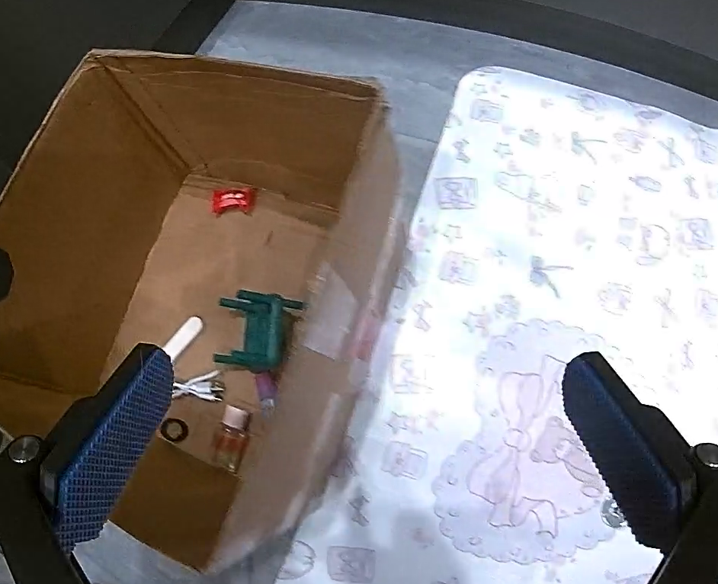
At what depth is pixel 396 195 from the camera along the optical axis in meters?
0.34

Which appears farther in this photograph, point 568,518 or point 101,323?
point 101,323

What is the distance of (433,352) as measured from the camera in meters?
0.42

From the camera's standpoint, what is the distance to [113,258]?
427 mm

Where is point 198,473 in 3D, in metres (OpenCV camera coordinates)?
(-0.137, 0.161, 0.369)

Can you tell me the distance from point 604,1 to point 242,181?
16.79 inches

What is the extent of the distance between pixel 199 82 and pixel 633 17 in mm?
422

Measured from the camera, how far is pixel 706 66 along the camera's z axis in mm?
395

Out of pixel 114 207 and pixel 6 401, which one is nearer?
pixel 6 401

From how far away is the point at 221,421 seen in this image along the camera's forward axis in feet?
1.37

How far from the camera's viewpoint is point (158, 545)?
20.2 centimetres

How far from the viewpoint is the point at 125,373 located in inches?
3.81

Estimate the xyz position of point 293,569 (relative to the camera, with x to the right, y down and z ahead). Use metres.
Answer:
(-0.061, 0.266, 0.386)

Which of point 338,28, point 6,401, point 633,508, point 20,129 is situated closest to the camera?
point 633,508

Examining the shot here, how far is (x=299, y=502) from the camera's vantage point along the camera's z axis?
317 millimetres

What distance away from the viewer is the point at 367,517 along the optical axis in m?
0.39

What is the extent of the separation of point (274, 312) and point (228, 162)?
0.17m

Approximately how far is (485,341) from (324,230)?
0.19m

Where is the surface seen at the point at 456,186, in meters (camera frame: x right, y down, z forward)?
(0.100, -0.106, 0.463)

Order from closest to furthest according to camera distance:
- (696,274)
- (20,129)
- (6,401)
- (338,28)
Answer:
(6,401) < (20,129) < (696,274) < (338,28)

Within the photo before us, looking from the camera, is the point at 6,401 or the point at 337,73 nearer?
the point at 6,401

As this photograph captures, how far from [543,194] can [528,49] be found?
20.6 cm

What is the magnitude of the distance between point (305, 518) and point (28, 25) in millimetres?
528
